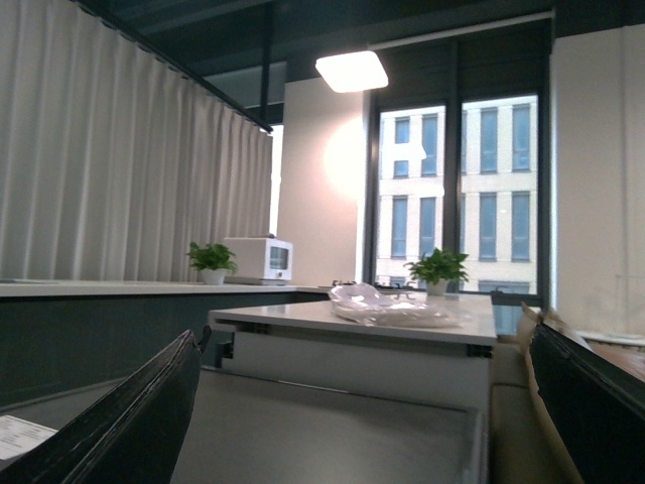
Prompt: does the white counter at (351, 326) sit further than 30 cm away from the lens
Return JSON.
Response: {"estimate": true}

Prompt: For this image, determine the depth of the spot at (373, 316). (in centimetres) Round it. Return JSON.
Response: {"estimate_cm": 75}

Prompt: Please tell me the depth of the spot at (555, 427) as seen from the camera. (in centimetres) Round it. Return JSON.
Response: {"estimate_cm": 9}

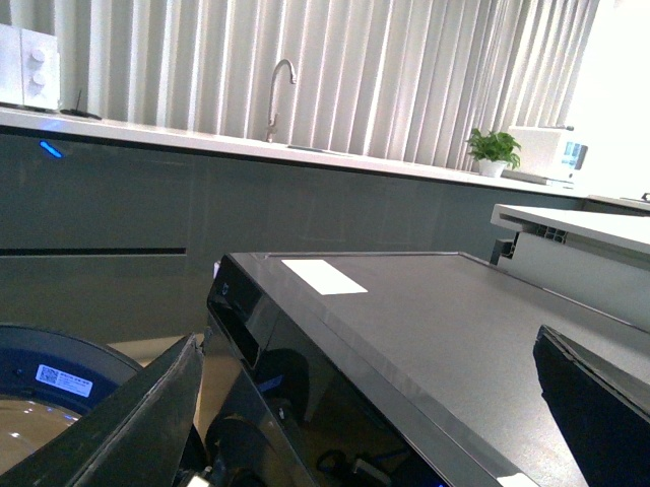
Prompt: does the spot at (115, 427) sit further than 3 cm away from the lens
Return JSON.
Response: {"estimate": true}

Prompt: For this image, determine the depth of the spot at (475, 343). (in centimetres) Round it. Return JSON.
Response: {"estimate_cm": 44}

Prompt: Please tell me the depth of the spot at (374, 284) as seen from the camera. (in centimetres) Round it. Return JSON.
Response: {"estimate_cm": 55}

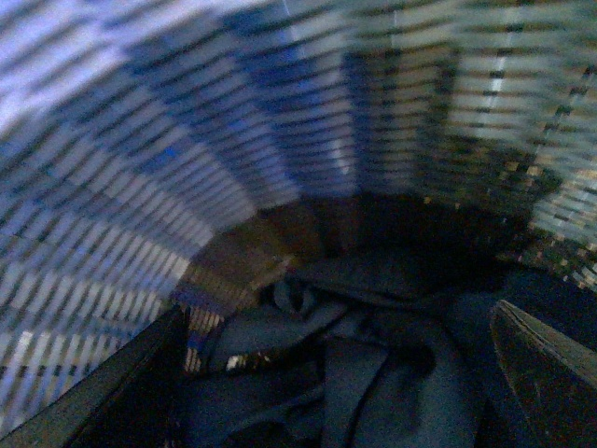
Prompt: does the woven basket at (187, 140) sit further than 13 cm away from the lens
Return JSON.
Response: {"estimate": true}

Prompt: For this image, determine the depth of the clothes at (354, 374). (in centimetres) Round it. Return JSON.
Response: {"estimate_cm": 24}

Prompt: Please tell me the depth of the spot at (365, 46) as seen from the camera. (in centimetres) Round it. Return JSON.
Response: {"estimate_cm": 14}

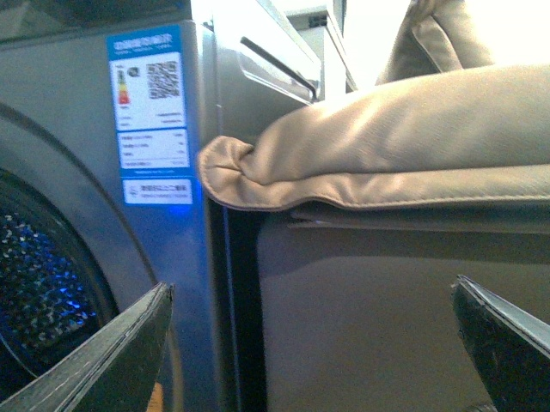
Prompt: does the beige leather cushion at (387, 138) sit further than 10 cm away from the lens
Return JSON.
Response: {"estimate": true}

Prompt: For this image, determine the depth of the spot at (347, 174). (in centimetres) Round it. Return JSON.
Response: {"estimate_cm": 24}

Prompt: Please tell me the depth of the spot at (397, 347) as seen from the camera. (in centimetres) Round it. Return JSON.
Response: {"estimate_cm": 27}

